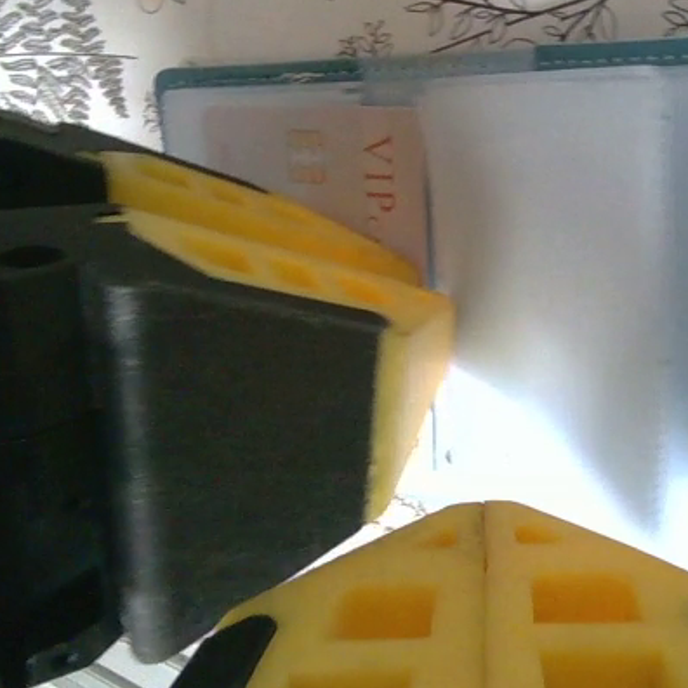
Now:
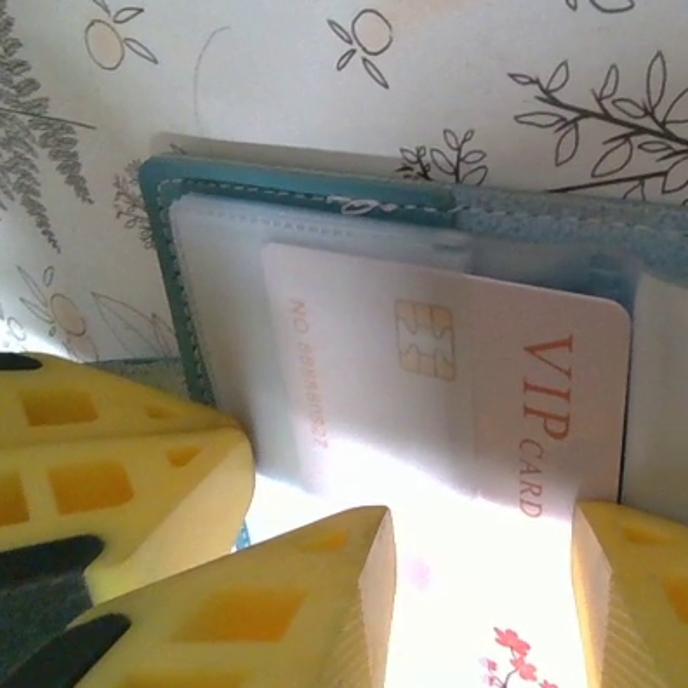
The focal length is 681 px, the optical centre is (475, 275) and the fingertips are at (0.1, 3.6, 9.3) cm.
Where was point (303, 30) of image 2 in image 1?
out of view
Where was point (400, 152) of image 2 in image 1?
[338, 42]
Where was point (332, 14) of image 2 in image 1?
out of view
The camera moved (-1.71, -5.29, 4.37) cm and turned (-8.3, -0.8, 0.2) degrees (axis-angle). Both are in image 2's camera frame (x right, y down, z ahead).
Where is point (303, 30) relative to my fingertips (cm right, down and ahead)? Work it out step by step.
Same point in image 1: out of view, so can't triangulate
Depth by eye ≈ 9.1 cm
Right of the camera = (x - centre x) · depth / focal length = (303 - 475) · 9.1 / 681 = -2.3 cm
Down from the camera = (y - centre y) · depth / focal length = (30 - 275) · 9.1 / 681 = -3.3 cm
From the fingertips = (right, down, depth) - fingertips = (-2.3, -3.3, 9.1) - (0.1, 3.6, 9.3) = (-2.4, -6.9, -0.2) cm
Is that point where the fingertips would close? no
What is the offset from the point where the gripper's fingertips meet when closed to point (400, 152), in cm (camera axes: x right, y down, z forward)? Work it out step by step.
Same point in image 1: (338, 42)
Lens distortion: small
Without the rotation = (338, 42) rotated by (8.3, 0.8, -0.2) degrees = (338, -73)
Shift in y = -73 - 152 = -225 px
Pixels from centre = -73 - 275 = -348 px
Depth = (focal length · move down - pixels from centre · move ahead) / shift = (681 · (-5.29) - (-348) · 4.37) / (-225) = (-3602.49 - (-1520.76)) / (-225) = -2081.73 / (-225) = 9.3 cm
Right of the camera = (x - centre x) · depth / focal length = (400 - 475) · 9.3 / 681 = -1.0 cm
Down from the camera = (y - centre y) · depth / focal length = (152 - 275) · 9.3 / 681 = -1.7 cm
From the fingertips = (right, down, depth) - fingertips = (-1.0, -1.7, 9.3) - (0.1, 3.6, 9.3) = (-1.1, -5.3, 0.0) cm
Is that point where the fingertips would close? no
